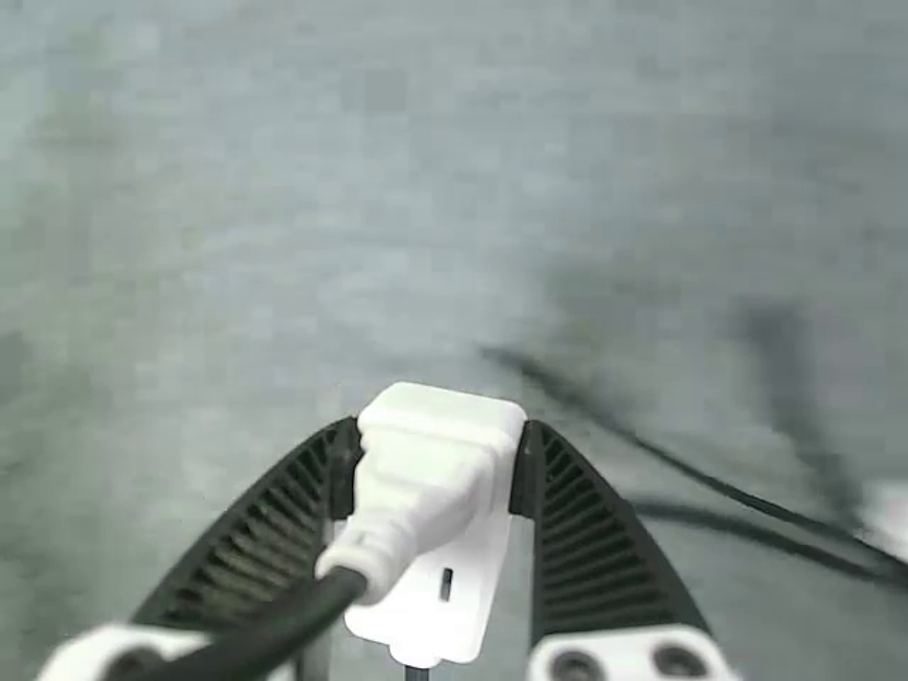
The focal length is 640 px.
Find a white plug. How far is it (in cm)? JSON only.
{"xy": [423, 532], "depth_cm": 10.7}
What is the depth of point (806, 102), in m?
0.198
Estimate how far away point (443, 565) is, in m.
0.135
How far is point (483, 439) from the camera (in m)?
0.127
